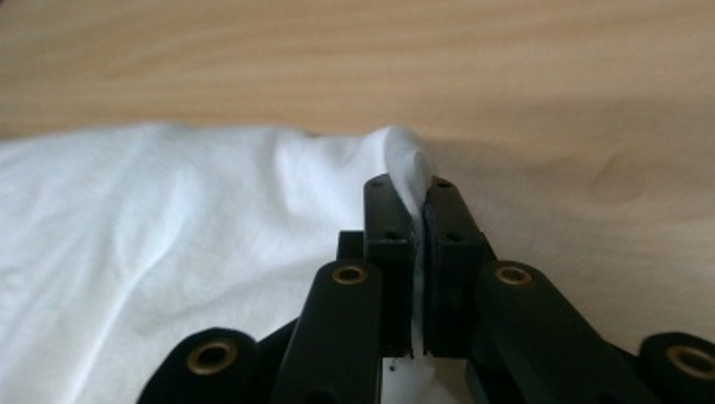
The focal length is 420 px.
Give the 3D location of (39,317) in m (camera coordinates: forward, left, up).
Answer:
(0.187, 0.139, -0.051)

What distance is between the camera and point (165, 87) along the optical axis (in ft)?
0.79

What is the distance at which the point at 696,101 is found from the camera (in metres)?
0.11

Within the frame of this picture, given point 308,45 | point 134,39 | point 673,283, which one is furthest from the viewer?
point 134,39

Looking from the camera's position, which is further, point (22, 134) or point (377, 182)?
point (22, 134)

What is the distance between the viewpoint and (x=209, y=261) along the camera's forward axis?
0.501 feet

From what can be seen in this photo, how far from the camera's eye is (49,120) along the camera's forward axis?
11.45 inches

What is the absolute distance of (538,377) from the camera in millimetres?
51

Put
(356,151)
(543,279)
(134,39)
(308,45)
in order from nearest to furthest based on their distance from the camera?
(543,279)
(356,151)
(308,45)
(134,39)

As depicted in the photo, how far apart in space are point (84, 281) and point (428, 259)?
168 millimetres

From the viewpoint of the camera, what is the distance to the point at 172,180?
0.608ft

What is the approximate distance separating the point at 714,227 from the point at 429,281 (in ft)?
0.24

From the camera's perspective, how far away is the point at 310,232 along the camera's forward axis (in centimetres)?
13.5

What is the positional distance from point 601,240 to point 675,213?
0.02 metres

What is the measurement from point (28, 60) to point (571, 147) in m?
0.45

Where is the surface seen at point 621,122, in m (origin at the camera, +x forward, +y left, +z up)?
(0.118, -0.076, 0.023)

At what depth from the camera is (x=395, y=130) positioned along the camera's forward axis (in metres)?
0.14

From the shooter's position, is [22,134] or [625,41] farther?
[22,134]

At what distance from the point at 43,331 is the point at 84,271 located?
0.096 feet

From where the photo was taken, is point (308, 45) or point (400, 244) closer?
point (400, 244)

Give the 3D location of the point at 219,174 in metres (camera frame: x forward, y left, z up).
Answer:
(0.173, 0.057, 0.011)

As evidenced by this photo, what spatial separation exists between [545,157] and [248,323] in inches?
4.02

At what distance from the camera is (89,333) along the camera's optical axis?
172 mm
